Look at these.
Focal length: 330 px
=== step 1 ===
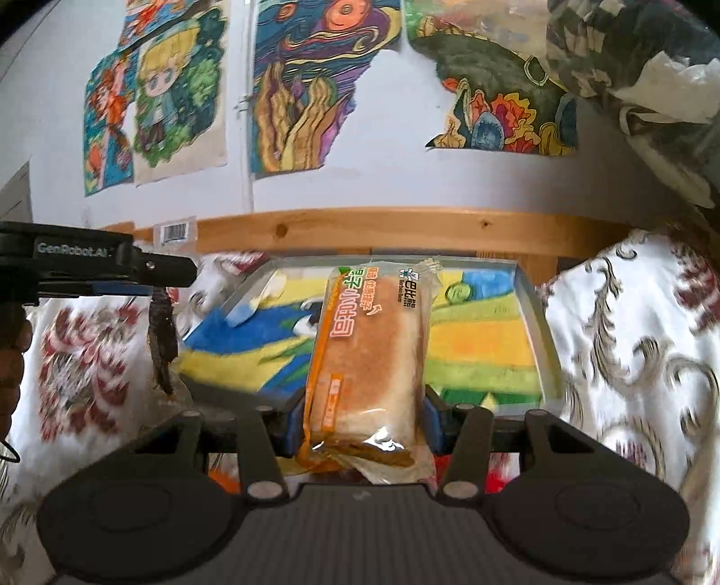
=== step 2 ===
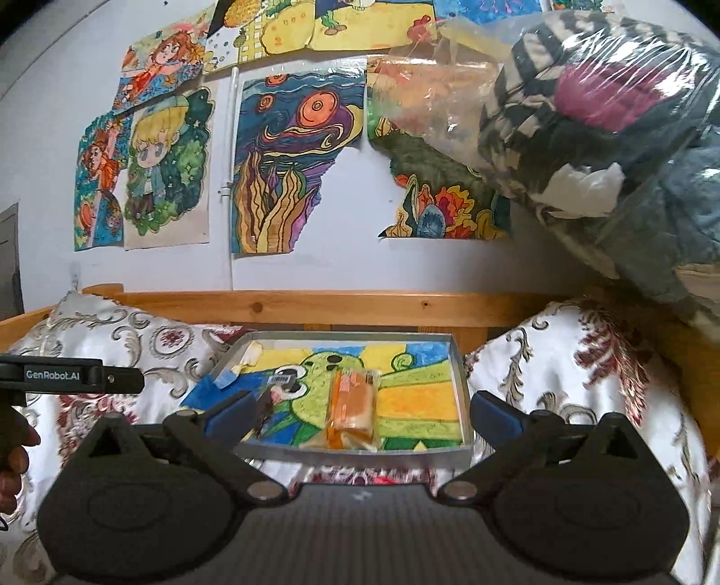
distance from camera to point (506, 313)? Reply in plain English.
51.3 cm from the camera.
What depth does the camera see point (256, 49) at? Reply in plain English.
Close to 50.7 cm.
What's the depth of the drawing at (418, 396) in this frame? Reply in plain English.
About 43.0 cm.
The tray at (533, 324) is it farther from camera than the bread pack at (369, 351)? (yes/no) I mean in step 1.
Yes.
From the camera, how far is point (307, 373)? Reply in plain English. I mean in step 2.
49.7 cm, roughly.
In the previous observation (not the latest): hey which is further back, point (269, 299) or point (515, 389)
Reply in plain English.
Point (269, 299) is further.
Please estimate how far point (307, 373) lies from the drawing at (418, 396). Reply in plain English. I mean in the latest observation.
The distance is about 17.2 cm.
